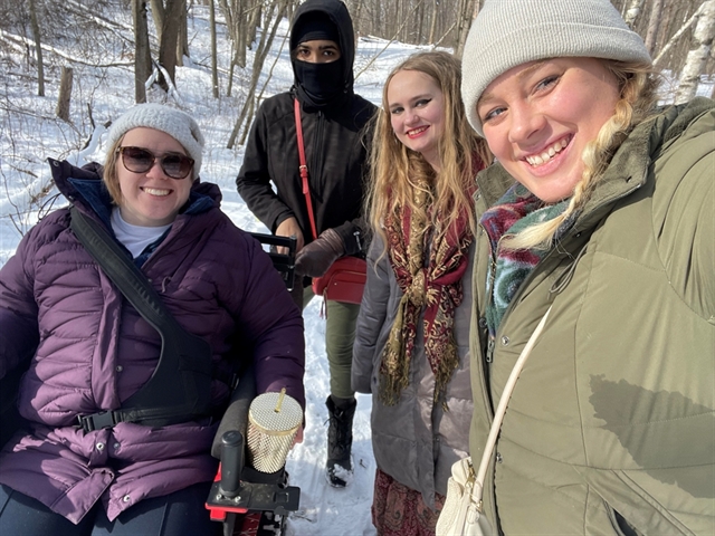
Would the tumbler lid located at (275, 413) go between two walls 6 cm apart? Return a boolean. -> False
